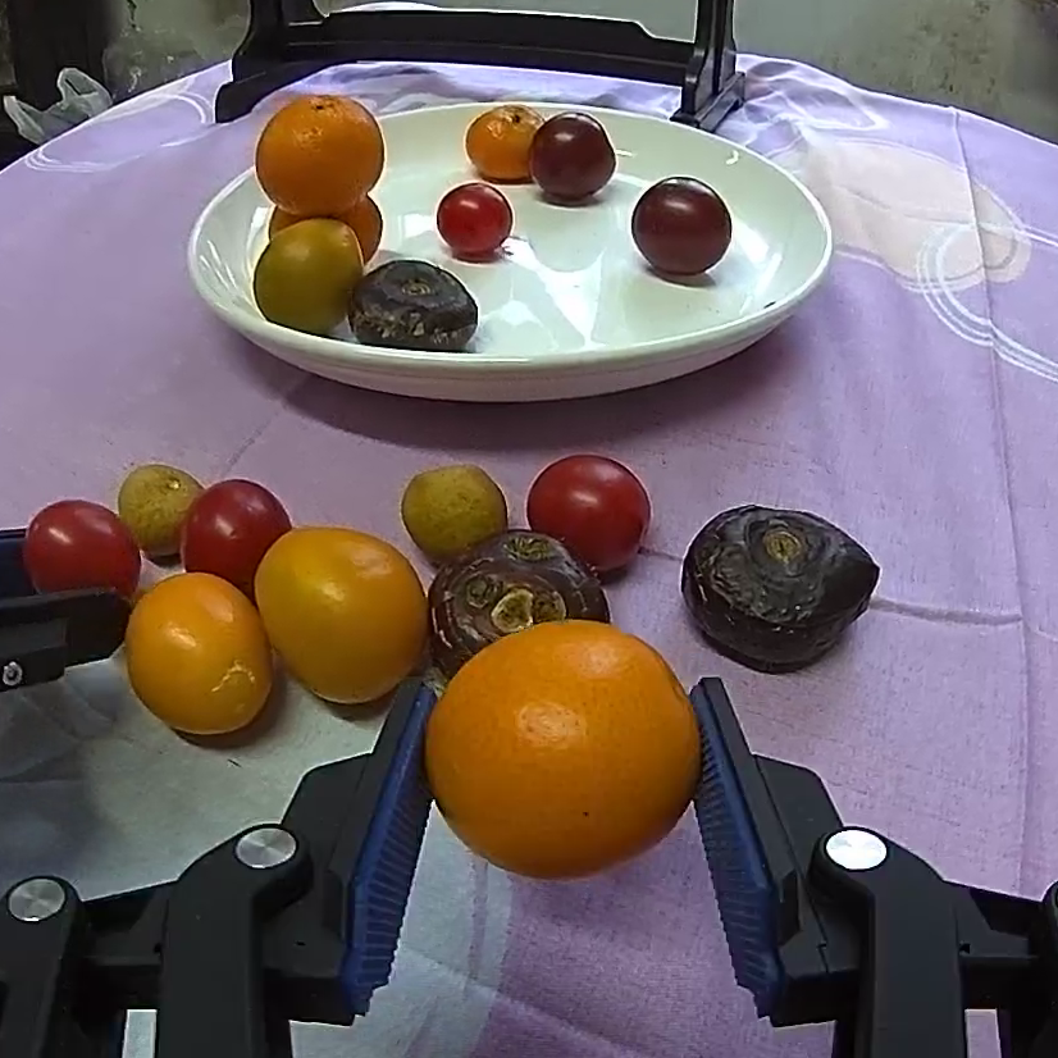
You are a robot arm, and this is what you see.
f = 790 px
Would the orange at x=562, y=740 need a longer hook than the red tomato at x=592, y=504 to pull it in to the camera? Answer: No
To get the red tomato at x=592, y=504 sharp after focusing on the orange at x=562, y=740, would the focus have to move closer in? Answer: No
